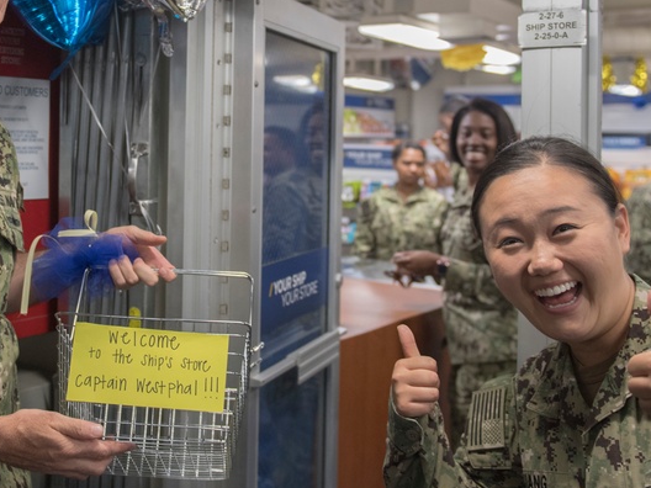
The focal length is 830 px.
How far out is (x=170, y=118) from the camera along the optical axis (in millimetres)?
2318

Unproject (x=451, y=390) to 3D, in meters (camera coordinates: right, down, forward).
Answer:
(0.63, 0.73, 4.24)

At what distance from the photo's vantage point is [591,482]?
1388 mm

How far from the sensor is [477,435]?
62.5 inches

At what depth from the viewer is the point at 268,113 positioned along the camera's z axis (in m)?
2.52

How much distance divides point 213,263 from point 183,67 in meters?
0.57

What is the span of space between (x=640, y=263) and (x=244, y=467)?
12.3 ft

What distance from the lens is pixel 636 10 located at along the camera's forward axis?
24.5ft

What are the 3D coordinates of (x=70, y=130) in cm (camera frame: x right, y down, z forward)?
(-77, -34, 243)

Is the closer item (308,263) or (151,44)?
(151,44)

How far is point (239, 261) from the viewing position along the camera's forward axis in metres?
2.41

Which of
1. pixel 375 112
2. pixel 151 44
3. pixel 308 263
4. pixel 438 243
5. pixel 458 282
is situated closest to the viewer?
pixel 151 44

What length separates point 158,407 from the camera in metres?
1.46

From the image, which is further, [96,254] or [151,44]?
[151,44]

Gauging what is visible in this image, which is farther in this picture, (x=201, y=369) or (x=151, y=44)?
(x=151, y=44)

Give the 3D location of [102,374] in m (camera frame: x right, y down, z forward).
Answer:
(-0.40, 0.23, 1.46)

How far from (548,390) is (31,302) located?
1108mm

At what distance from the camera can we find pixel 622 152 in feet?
40.8

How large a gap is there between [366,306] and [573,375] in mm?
2645

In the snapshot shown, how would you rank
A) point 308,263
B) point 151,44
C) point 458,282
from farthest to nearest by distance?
point 458,282
point 308,263
point 151,44

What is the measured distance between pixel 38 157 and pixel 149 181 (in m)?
0.37

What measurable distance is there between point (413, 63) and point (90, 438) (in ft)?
40.1

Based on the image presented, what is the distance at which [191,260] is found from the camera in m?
2.32
